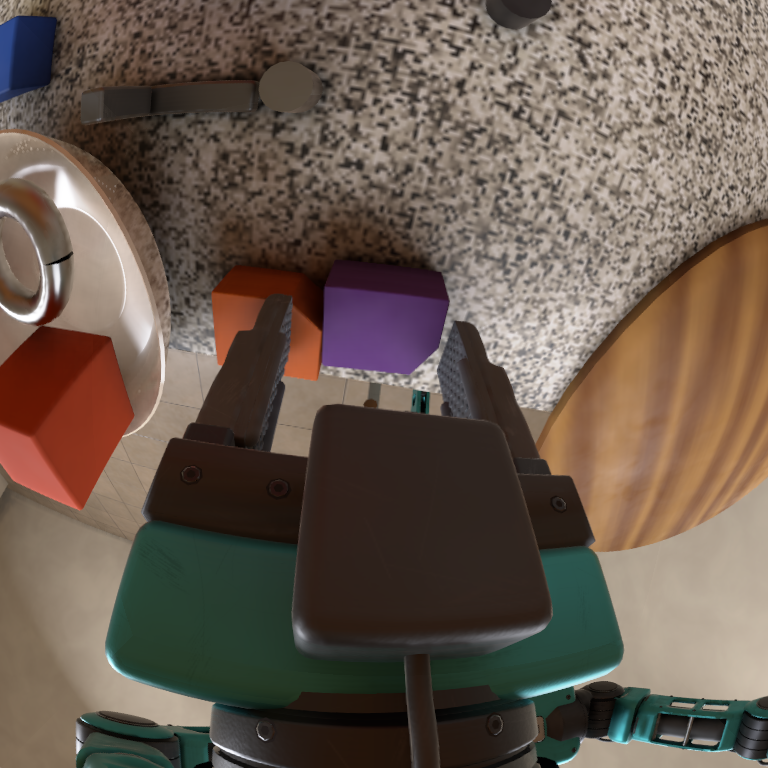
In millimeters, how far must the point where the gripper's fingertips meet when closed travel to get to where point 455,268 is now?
52

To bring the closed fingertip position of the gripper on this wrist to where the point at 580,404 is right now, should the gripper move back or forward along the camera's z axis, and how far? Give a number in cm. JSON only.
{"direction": "forward", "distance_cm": 4.5}

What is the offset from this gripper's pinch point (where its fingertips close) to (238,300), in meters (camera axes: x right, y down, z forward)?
(-0.054, -0.014, -0.013)

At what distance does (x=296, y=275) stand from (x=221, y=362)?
2.14 inches

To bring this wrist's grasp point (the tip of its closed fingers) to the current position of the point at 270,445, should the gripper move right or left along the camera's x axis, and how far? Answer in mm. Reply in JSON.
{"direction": "left", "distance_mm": 30}

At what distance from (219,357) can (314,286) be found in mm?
56

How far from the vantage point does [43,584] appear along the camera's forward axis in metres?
1.97

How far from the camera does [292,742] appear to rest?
0.103ft

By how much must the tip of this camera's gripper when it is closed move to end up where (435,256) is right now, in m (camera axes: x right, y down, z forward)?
(0.030, -0.037, 0.005)

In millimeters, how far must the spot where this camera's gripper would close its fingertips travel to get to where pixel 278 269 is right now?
56

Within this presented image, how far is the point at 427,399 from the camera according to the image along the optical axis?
2.410ft

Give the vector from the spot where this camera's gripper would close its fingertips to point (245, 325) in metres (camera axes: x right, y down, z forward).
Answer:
(-0.054, -0.004, -0.005)

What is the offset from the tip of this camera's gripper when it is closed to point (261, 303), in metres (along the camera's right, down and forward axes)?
(-0.044, -0.012, -0.012)

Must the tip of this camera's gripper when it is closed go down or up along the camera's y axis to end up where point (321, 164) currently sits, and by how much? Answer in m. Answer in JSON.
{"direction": "up", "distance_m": 0.070}

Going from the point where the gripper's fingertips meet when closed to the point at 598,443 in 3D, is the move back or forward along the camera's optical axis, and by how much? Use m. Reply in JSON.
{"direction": "forward", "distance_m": 0.062}

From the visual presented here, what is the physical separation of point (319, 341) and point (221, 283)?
0.05 metres

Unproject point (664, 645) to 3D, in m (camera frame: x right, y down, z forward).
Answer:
(1.255, 1.170, 1.028)

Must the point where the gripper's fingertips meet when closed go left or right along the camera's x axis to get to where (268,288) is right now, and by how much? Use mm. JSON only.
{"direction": "left", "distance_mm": 43}

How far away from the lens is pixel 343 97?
11.6cm

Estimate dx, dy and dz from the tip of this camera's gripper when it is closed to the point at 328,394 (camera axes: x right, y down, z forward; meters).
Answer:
(-0.208, 0.062, 1.265)
